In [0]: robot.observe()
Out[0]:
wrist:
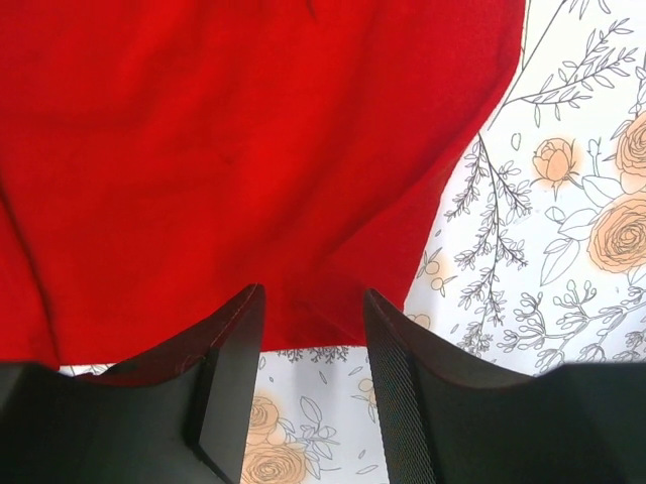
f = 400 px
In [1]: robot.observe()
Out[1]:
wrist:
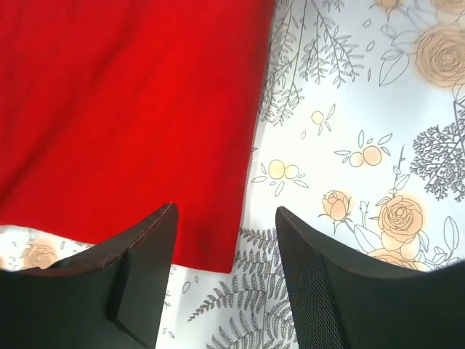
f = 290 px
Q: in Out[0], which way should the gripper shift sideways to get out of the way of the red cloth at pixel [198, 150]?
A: Right.
